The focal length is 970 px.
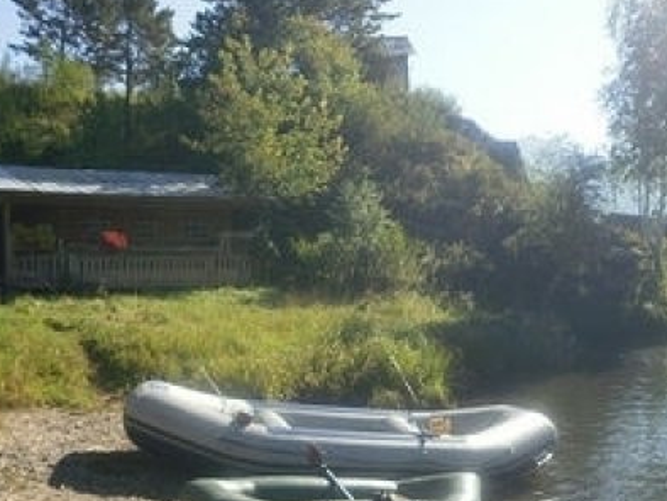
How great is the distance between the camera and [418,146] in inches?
1575

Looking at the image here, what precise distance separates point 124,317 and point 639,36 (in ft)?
96.7

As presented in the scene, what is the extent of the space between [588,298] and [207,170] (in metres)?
14.7

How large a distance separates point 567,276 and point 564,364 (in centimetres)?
663

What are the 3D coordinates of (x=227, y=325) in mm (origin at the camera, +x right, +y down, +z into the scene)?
(-2167, 1549, 19954)

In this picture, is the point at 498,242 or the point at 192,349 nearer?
the point at 192,349

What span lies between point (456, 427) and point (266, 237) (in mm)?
16078

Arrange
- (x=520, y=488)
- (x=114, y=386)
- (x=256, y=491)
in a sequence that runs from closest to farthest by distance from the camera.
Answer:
(x=256, y=491) < (x=520, y=488) < (x=114, y=386)

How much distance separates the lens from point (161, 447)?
1342 cm

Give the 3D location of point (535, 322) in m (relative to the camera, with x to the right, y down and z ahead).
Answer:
(6.06, 2.15, 28.67)

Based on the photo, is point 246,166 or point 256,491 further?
point 246,166

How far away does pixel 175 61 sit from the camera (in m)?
45.7

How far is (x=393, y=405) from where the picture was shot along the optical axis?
717 inches

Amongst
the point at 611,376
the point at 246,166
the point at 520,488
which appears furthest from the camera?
the point at 246,166

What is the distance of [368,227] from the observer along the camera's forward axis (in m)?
30.6

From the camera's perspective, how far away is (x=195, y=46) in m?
42.9

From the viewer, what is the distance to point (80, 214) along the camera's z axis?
1173 inches

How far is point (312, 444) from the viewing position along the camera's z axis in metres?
12.7

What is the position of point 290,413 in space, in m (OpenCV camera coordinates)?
(-0.64, 2.45, 14.48)

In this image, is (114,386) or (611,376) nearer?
(114,386)

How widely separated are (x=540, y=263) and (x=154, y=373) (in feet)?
63.8

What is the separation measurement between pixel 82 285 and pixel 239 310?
550 centimetres

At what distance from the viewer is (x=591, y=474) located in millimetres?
15313
